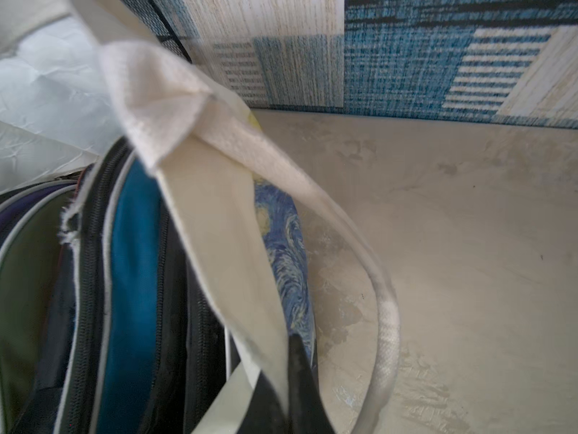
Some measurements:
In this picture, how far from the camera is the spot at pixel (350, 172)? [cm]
35

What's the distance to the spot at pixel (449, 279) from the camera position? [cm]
28

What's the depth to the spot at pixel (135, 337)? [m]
0.17

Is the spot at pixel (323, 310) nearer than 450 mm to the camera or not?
Yes.

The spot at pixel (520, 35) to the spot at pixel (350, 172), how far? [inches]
9

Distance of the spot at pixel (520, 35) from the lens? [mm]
259

